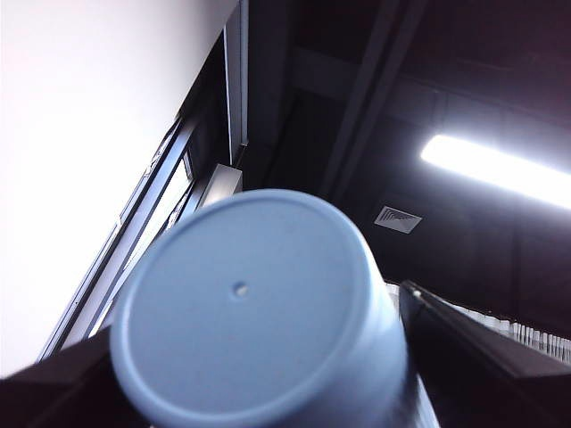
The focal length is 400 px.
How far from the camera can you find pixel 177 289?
0.091 meters

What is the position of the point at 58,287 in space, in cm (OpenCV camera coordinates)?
(-74.2, 23.2, 129.2)

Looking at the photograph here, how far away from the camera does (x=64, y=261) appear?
4.180 ft

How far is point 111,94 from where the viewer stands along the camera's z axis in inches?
49.56

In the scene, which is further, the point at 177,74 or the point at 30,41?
the point at 177,74

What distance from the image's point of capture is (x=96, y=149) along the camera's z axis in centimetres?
126.5

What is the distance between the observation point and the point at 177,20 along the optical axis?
154.5cm

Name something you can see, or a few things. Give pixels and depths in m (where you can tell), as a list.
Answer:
- ceiling light [495, 166]
- blue cup [250, 302]: 0.086 m

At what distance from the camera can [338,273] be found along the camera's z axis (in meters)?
0.087

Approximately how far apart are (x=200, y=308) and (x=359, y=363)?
0.114 feet

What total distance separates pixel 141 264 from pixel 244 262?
0.025 meters

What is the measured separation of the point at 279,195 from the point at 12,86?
3.281 ft

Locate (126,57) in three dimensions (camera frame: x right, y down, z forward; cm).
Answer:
(-52.0, -49.3, 127.6)

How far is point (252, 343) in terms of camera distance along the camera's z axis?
0.263 ft

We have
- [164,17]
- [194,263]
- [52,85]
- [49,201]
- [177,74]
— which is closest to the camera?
[194,263]

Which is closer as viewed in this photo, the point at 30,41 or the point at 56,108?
the point at 30,41

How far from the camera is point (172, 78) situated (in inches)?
66.07

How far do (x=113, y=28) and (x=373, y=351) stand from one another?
1330mm
